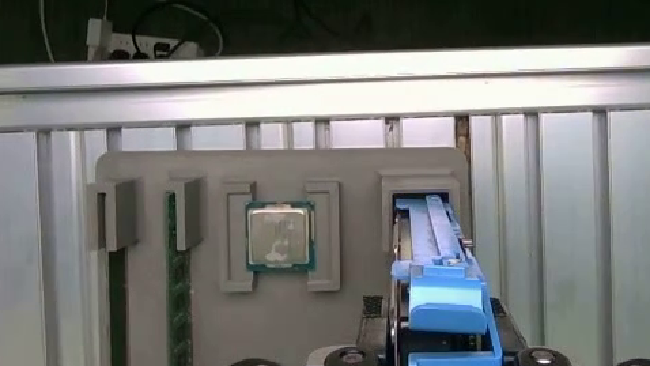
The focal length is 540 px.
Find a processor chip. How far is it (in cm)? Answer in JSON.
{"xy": [279, 236], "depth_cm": 28.6}
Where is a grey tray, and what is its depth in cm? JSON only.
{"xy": [352, 176], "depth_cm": 29.9}
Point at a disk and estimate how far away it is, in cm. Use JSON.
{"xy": [443, 314], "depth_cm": 12.7}
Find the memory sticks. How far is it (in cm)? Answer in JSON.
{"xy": [177, 289], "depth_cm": 28.1}
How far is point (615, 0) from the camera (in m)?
1.140
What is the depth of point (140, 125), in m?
0.307
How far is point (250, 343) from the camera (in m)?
0.300
